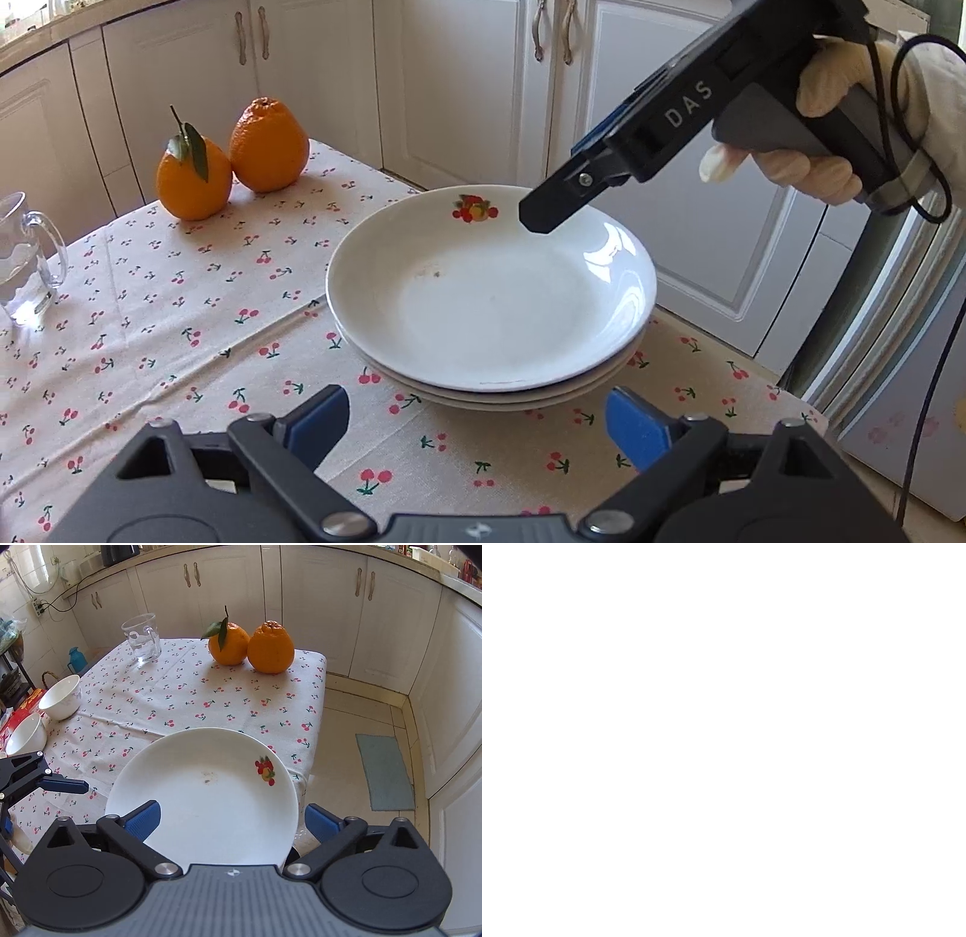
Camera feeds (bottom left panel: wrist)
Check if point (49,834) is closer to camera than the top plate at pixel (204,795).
yes

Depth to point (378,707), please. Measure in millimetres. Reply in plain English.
Along the camera's viewing axis, point (378,707) is 1034 mm out.

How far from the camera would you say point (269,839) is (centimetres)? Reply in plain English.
Point (269,839) is at a depth of 17.5 cm.

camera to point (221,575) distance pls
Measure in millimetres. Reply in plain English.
Point (221,575) has a depth from the camera of 848 mm.

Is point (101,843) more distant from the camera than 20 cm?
no

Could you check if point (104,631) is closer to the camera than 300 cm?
yes

